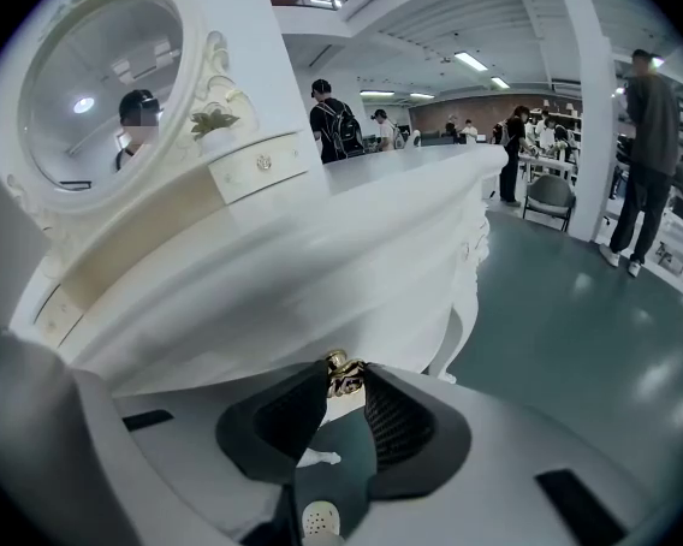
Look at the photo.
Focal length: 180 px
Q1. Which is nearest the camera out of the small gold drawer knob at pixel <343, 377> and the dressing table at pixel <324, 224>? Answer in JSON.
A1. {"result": "dressing table"}

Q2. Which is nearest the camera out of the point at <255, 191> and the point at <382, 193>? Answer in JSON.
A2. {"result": "point at <382, 193>"}

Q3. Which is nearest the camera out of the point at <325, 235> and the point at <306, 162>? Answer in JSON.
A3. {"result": "point at <325, 235>"}

